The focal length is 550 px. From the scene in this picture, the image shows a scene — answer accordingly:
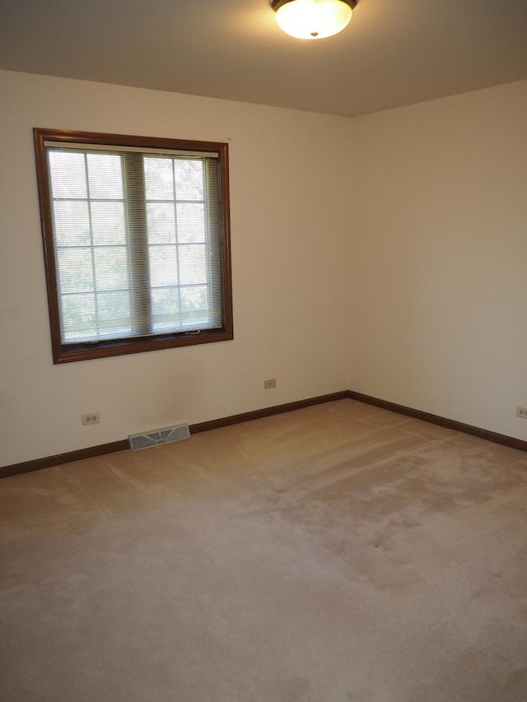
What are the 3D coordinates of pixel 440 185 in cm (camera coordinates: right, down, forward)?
(140, -131, 431)

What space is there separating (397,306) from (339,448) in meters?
1.45

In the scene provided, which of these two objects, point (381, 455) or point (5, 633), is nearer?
point (5, 633)

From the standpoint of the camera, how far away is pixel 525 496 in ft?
11.0

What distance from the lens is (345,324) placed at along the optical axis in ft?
17.4

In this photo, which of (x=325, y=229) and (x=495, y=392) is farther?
(x=325, y=229)

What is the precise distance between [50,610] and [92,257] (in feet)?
7.74

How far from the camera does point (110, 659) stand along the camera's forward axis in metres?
2.13

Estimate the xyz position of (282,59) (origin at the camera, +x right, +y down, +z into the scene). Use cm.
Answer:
(11, -170, 318)

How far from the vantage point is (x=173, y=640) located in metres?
2.22

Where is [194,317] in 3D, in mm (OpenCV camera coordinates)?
(-560, -275, 4445)

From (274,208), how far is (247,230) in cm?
33

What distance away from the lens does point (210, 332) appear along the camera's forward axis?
4500 millimetres

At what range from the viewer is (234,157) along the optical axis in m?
4.34

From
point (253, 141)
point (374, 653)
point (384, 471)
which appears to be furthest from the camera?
point (253, 141)

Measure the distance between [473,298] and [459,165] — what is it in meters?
1.01

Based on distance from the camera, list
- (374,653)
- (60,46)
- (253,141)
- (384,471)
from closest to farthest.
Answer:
(374,653) → (60,46) → (384,471) → (253,141)

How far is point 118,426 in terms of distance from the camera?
13.5ft

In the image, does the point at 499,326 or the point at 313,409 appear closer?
the point at 499,326

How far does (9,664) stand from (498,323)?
363cm

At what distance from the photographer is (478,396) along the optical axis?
4266 mm

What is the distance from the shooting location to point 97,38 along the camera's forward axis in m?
2.80

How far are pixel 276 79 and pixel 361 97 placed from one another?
2.79ft
